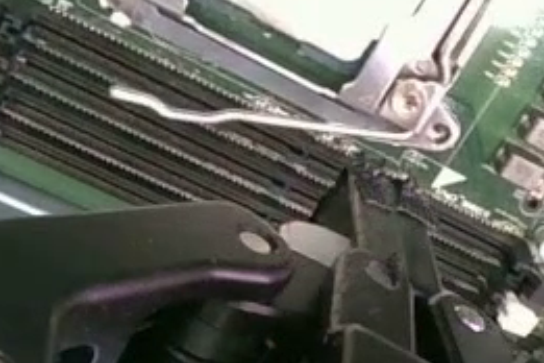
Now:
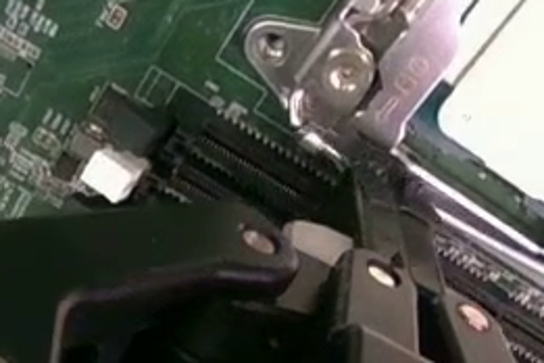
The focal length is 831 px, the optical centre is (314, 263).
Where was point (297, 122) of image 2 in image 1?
[105, 4]
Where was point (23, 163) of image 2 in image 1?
out of view
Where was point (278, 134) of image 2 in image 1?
[100, 21]
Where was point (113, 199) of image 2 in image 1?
out of view
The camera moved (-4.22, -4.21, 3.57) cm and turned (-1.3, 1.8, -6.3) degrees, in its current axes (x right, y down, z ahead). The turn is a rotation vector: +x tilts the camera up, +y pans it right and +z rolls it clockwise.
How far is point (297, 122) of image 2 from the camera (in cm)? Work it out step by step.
Same point in image 1: (105, 4)
Lens distortion: small
With the camera's turn undone = (105, 4) rotated by (1.3, -1.8, 6.3) degrees = (107, -42)
Shift in x = 107 - 297 = -190 px
Pixels from centre = 107 - 314 = -207 px
Depth = (focal length * move right - pixels from centre * move ahead) / shift = (831 * (-4.22) - (-207) * 3.57) / (-190) = (-3506.82 - (-738.99)) / (-190) = -2767.83 / (-190) = 14.6 cm
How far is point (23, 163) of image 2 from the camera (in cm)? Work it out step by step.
Same point in image 1: out of view, so can't triangulate
Depth: about 15.9 cm
